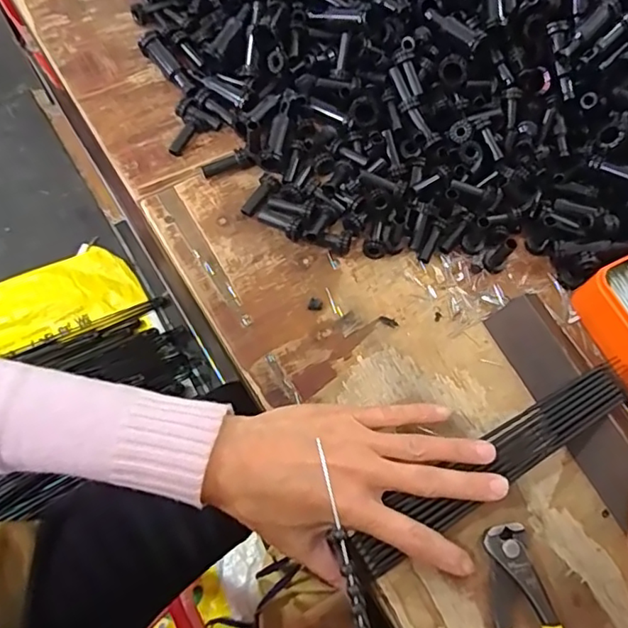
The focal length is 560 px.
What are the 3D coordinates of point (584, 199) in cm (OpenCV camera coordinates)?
(23.2, -9.8, 45.3)

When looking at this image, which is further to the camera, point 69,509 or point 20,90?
point 20,90

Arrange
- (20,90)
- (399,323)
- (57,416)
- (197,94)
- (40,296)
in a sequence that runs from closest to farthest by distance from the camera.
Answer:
(57,416) < (399,323) < (197,94) < (40,296) < (20,90)

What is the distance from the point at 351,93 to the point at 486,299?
8.11 inches

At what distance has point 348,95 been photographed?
1.490ft

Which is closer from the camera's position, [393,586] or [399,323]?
[393,586]

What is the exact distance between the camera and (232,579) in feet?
3.32

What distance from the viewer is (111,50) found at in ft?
1.63

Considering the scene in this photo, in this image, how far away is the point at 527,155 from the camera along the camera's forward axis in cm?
44.3

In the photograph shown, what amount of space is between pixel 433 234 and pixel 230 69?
0.24 meters

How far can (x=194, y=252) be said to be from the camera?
43.6cm

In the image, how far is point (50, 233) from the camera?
1.23 meters

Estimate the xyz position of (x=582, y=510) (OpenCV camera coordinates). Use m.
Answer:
(0.185, 0.133, 0.380)

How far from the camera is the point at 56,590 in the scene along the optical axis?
1.427ft

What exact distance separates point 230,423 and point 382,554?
0.417 ft

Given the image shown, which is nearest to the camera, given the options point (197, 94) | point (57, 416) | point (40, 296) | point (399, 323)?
point (57, 416)

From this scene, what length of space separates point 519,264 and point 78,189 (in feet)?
3.53

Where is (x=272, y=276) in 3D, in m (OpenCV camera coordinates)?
(-0.031, -0.030, 0.432)

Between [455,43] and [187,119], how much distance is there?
0.23 m

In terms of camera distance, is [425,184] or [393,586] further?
[425,184]

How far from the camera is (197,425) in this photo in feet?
1.16

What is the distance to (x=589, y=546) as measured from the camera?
1.219 ft

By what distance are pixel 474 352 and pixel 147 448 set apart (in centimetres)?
23.5
